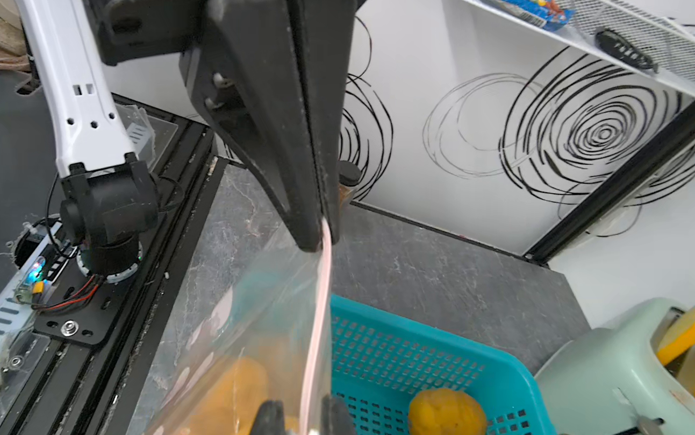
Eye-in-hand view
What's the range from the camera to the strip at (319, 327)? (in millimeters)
101 millimeters.
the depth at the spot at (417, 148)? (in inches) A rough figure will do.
27 inches.
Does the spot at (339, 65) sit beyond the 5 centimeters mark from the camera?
Yes.
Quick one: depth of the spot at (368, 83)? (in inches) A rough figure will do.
24 inches.
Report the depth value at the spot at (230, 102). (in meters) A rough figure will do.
0.13 meters.
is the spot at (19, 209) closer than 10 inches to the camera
No.
